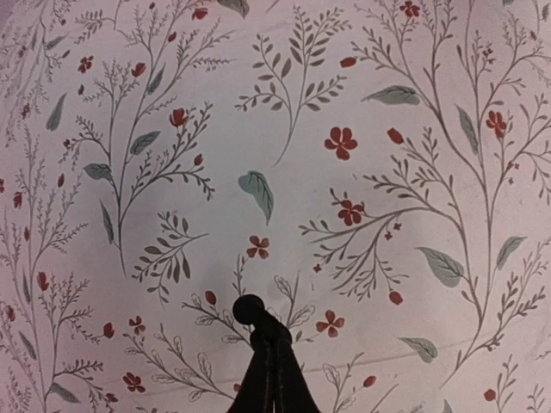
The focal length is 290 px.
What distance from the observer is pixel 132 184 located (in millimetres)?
163

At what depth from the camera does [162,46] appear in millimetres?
168

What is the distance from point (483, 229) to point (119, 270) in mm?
211

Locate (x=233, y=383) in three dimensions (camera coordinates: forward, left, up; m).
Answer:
(0.145, 0.022, -0.103)

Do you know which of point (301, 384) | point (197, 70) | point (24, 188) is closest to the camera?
point (301, 384)

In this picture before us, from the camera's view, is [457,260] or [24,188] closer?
[457,260]

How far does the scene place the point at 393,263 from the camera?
0.136 metres

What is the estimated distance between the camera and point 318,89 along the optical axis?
0.149 meters

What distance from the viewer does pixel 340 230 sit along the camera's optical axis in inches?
5.60

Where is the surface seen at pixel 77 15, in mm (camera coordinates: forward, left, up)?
(190, 180, 172)

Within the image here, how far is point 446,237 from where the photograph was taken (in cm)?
13.3

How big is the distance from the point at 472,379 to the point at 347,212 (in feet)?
0.418

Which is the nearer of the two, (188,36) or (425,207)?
(425,207)

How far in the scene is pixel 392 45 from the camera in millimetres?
144

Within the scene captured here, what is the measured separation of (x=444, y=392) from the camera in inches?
4.90

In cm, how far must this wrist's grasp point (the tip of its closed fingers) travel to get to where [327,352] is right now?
5.9

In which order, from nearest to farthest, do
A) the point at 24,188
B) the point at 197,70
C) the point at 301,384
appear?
the point at 301,384
the point at 197,70
the point at 24,188

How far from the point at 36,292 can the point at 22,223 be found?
0.057 meters

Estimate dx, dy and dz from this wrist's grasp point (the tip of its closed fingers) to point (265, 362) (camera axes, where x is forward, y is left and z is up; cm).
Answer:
(-1.7, 0.2, 0.6)

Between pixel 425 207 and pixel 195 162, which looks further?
pixel 195 162

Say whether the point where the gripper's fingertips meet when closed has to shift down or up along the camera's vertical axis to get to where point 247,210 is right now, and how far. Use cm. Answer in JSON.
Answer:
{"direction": "up", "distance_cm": 4.8}

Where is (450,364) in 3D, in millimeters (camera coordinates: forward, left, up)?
(126, -99, -90)

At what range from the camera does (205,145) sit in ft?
0.515

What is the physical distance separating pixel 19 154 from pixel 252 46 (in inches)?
8.54

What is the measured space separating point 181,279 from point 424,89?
6.72 inches

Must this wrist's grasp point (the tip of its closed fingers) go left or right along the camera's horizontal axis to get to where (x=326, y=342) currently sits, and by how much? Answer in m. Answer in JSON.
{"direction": "right", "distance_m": 0.027}

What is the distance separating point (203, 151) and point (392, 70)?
0.114m
